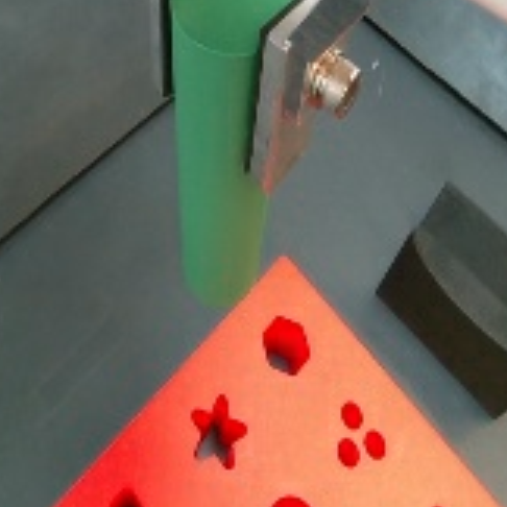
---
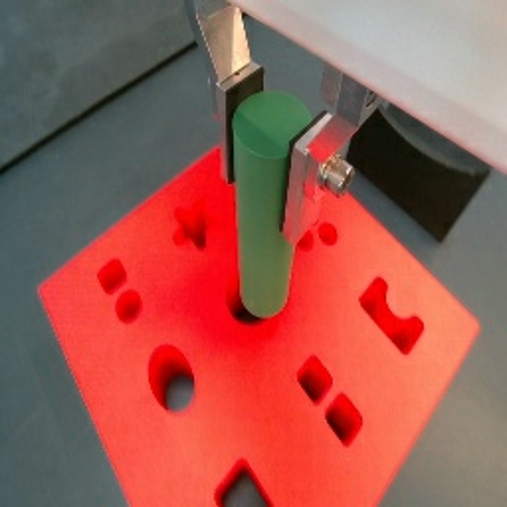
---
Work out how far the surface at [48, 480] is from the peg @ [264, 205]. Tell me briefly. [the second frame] My estimate is 21.9 cm.
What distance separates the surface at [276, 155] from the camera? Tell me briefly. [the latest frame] It's about 11.7 cm away.
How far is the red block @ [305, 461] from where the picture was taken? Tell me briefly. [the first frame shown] It's about 33.2 cm away.
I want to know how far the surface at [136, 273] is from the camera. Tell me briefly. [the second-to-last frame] About 41.6 cm.
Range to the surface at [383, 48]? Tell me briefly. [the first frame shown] Depth: 59.4 cm.
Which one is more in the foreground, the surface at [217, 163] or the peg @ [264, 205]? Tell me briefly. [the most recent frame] The peg @ [264, 205].
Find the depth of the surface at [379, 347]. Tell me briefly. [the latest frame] Around 20.8 cm.
